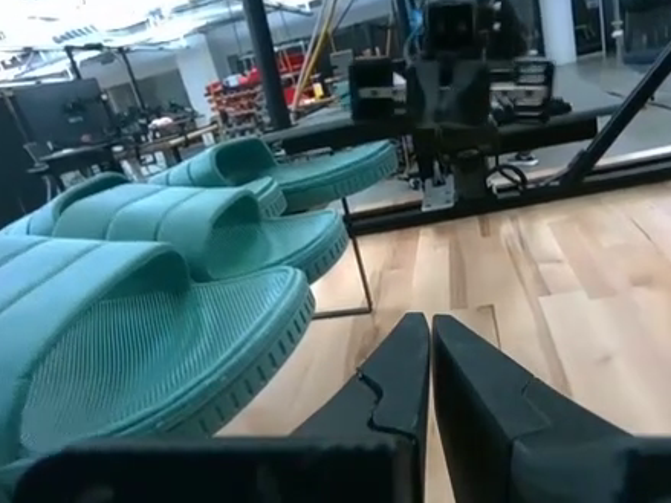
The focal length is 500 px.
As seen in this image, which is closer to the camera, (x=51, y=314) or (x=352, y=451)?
(x=352, y=451)

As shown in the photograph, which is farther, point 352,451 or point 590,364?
point 590,364

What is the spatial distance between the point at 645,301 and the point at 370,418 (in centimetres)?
35.2

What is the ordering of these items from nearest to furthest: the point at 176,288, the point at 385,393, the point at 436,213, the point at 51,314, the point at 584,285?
the point at 385,393
the point at 51,314
the point at 176,288
the point at 584,285
the point at 436,213

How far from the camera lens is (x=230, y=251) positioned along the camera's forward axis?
0.322 metres

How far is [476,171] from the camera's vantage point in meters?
0.598

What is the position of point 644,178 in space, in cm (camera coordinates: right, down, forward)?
(33.8, -8.0, 50.9)

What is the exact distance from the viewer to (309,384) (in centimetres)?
37.6

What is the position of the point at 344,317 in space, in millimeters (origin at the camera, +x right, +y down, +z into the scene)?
(9, 59, 445)

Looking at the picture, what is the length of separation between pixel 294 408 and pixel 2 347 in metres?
0.213

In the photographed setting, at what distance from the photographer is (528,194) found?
553 millimetres

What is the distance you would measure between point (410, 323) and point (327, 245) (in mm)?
209

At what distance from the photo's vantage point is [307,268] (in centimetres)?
29.1

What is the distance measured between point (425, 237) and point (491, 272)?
113 millimetres

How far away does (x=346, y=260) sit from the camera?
21.20 inches

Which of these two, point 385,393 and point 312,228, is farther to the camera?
point 312,228

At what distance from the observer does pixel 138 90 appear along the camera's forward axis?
4312mm

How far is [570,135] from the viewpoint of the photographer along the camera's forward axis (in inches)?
26.53

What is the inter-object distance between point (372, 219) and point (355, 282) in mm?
158

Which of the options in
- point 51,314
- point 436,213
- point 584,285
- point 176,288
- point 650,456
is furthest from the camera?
point 436,213

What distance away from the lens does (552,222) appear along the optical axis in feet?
1.588

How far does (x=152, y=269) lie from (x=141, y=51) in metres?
4.533

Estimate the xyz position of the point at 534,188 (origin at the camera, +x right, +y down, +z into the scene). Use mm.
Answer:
(231, -73, 555)
